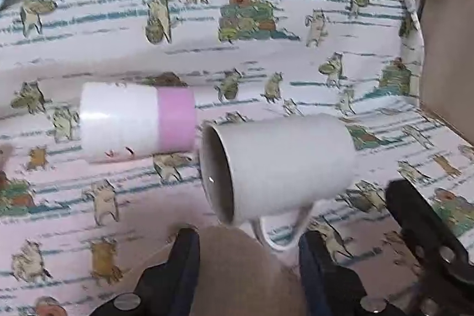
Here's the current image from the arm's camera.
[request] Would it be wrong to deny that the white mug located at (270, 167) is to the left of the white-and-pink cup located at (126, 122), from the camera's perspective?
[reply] No.
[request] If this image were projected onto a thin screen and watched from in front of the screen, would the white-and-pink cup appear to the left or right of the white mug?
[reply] Left.
